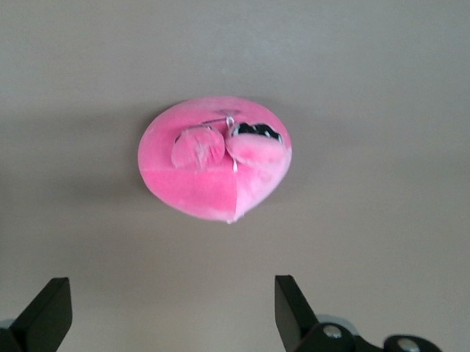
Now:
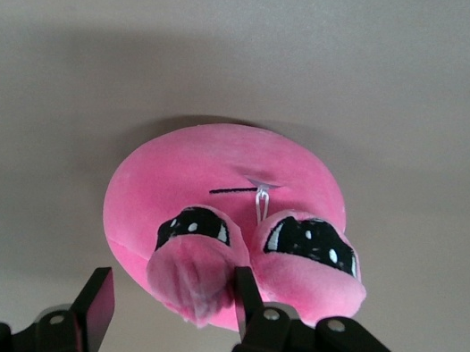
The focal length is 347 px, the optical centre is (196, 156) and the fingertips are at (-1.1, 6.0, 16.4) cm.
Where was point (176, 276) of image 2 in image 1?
[186, 147]
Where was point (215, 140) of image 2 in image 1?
[201, 102]
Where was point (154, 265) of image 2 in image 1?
[174, 149]
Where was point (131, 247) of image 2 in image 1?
[160, 166]
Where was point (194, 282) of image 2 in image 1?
[196, 144]
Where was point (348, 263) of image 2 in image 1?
[275, 137]
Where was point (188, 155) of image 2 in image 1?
[186, 109]
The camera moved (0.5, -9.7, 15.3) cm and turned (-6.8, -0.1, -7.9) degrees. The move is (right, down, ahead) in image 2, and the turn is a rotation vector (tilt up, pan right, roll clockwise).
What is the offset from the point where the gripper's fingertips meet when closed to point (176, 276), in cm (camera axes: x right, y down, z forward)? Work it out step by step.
Same point in image 1: (186, 147)
Lens distortion: small
Without the rotation = (186, 147) rotated by (6.8, 0.1, 7.9) degrees = (191, 104)
Parallax in y = 104 - 276 = -172 px
Pixels from centre = 104 - 156 = -52 px
Depth = (focal length × move down - pixels from centre × move ahead) / parallax = (347 × (-9.7) - (-52) × 15.3) / (-172) = (-3365.9 - (-795.6)) / (-172) = -2570.3 / (-172) = 14.9 cm
Right of the camera = (x - centre x) × depth / focal length = (176 - 196) × 14.9 / 347 = -0.9 cm
Down from the camera = (y - centre y) × depth / focal length = (276 - 156) × 14.9 / 347 = 5.2 cm
From the fingertips = (right, down, depth) - fingertips = (-0.9, 5.2, 14.9) - (-1.1, 6.0, 16.4) = (0.2, -0.8, -1.5) cm
Between the fingers? yes
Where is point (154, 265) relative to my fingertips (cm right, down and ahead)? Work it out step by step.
Same point in image 1: (174, 149)
Lens distortion: small
Without the rotation = (174, 149) rotated by (6.8, 0.1, 7.9) degrees = (178, 105)
Parallax in y = 105 - 265 = -160 px
Pixels from centre = 105 - 156 = -51 px
Depth = (focal length × move down - pixels from centre × move ahead) / parallax = (347 × (-9.7) - (-51) × 15.3) / (-160) = (-3365.9 - (-780.3)) / (-160) = -2585.6 / (-160) = 16.2 cm
Right of the camera = (x - centre x) × depth / focal length = (154 - 196) × 16.2 / 347 = -2.0 cm
Down from the camera = (y - centre y) × depth / focal length = (265 - 156) × 16.2 / 347 = 5.1 cm
From the fingertips = (right, down, depth) - fingertips = (-2.0, 5.1, 16.2) - (-1.1, 6.0, 16.4) = (-0.9, -0.9, -0.2) cm
Between the fingers? yes
